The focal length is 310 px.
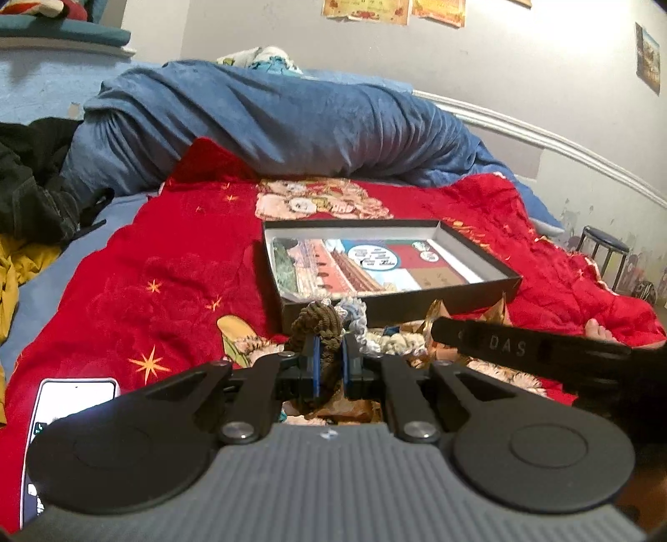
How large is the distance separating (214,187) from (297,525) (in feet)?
2.412

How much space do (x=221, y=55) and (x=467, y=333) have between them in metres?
1.537

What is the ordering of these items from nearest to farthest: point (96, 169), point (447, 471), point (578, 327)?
point (447, 471) → point (578, 327) → point (96, 169)

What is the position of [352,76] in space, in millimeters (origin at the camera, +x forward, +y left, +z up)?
(1155, -96, 824)

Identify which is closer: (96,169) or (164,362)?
(164,362)

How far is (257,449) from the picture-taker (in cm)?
5.3

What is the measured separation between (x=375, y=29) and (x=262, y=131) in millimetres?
892

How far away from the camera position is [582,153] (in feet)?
3.954

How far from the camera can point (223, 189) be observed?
0.663m

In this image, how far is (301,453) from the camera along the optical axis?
0.053 metres

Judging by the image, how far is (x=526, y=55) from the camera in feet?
3.384

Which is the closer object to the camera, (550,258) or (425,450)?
(425,450)

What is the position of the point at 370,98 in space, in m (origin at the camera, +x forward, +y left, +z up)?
(0.762, -0.110, 0.466)

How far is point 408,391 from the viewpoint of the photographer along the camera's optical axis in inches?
3.02

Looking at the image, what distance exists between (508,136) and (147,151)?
1483 mm

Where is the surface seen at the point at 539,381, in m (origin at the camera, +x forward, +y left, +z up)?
(0.259, -0.222, -0.121)

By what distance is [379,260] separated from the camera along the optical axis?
46.3cm

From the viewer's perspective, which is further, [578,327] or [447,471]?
[578,327]

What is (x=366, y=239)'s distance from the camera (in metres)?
0.520

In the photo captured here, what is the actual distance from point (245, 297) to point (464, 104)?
1368 millimetres

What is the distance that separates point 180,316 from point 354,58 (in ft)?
4.334

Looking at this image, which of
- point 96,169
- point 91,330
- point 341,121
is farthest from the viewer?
point 341,121

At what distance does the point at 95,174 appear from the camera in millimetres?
523
